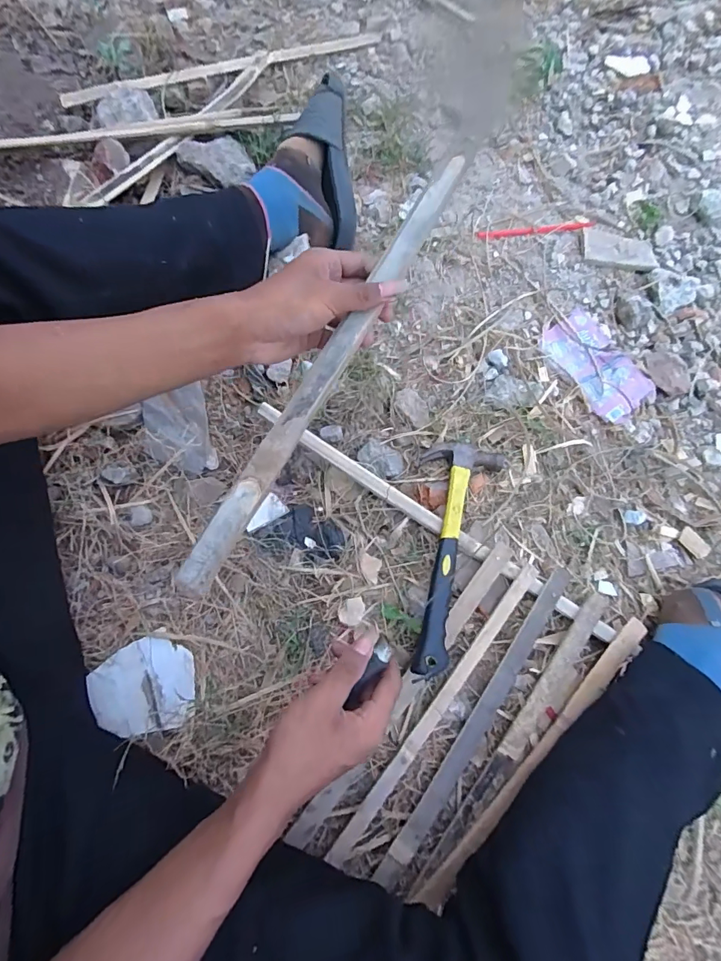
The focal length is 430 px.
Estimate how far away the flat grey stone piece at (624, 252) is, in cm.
66.0
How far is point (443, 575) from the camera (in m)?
0.46
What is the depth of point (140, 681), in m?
0.44
